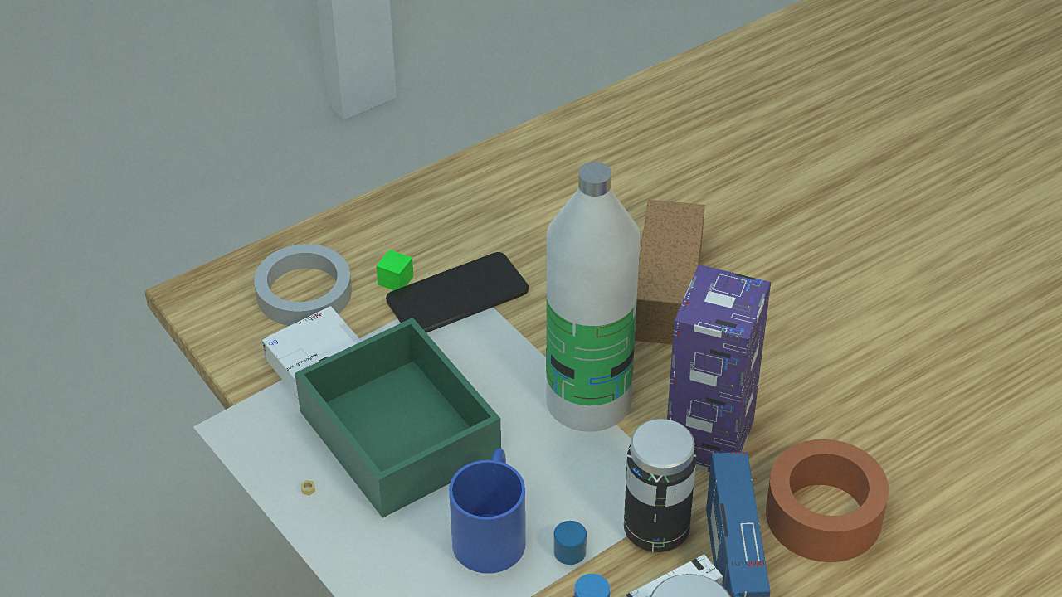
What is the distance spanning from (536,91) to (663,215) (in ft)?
4.322

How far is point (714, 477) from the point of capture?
1.724 meters

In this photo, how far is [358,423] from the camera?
1.877 metres

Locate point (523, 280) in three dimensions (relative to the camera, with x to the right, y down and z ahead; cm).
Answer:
(-0.9, -1.9, 201.3)

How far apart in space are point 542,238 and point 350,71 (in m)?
1.184

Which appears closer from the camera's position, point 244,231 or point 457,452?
point 457,452

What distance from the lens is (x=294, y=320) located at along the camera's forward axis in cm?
197.2

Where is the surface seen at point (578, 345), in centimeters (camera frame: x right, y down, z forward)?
(4.6, 4.5, 178.3)

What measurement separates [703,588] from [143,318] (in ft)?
5.101

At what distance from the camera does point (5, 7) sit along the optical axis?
11.377ft

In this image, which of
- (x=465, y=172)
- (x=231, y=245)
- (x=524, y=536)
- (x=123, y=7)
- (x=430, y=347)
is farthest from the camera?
(x=123, y=7)

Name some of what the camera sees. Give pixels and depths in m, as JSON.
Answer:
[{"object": "cylinder", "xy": [570, 542], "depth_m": 1.735}, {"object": "bin", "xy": [397, 415], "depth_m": 1.883}]

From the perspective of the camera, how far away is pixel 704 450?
1815 mm

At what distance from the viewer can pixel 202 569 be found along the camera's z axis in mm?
2555

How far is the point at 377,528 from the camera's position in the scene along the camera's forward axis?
5.860 feet

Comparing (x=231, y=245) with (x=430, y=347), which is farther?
(x=231, y=245)

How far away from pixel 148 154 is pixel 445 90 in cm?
53.3

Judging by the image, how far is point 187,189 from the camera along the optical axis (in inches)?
122.33
